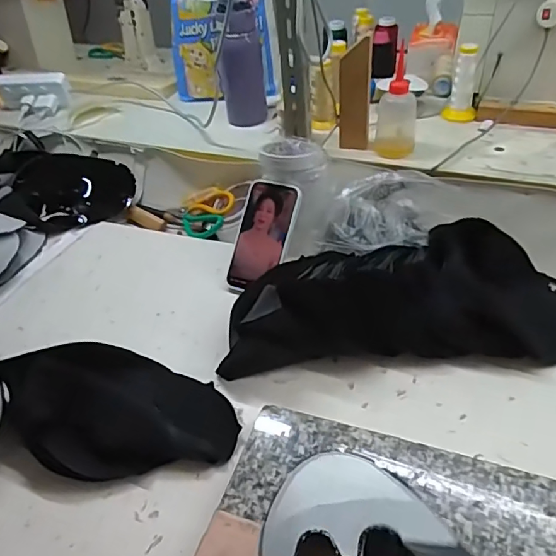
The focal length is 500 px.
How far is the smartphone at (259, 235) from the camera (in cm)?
73.2
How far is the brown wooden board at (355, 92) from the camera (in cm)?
78.9
